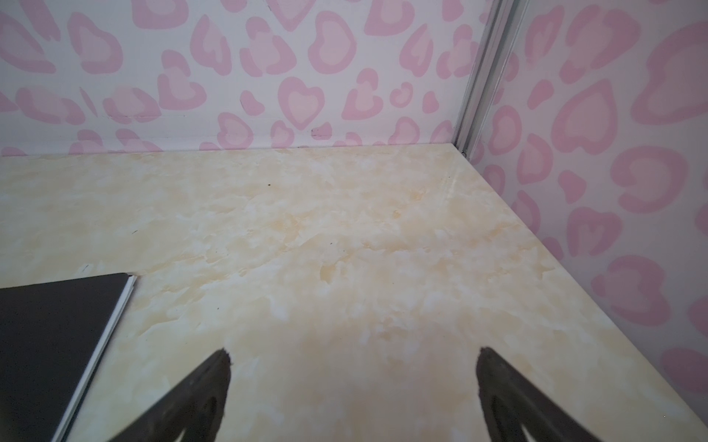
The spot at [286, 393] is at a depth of 0.165 metres.
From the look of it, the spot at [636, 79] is 0.237 metres from the camera.
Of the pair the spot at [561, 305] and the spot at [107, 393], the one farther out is the spot at [561, 305].
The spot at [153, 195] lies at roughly 0.305 metres from the camera.
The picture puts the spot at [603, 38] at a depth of 0.261 metres.
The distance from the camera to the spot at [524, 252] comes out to 0.265 metres.
